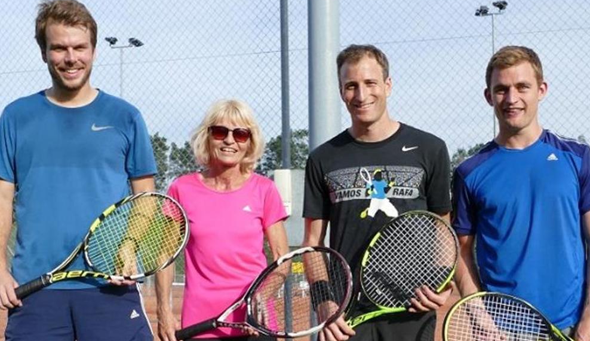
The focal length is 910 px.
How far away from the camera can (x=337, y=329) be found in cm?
330

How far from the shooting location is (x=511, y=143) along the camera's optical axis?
3.35m

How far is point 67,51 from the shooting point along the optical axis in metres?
3.36

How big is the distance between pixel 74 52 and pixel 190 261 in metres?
0.95

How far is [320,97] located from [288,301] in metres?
1.04

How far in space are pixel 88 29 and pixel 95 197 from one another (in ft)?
2.06

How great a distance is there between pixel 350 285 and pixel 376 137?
0.58m

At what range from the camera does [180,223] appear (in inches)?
144

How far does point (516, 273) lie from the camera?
3.20 meters

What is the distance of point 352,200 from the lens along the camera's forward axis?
3401mm

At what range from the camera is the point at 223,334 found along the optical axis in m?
3.62

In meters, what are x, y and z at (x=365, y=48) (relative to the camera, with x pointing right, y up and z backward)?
(0.27, 0.47, -3.50)

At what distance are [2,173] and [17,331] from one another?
59 centimetres

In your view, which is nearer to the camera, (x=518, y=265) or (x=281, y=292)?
(x=518, y=265)

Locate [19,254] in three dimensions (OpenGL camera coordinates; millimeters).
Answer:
(-1036, -316, -3440)

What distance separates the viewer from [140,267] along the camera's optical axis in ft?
11.9

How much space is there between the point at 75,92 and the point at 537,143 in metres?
1.72

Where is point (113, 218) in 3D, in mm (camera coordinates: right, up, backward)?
(-691, -181, -3485)

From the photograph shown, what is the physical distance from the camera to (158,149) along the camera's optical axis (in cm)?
633
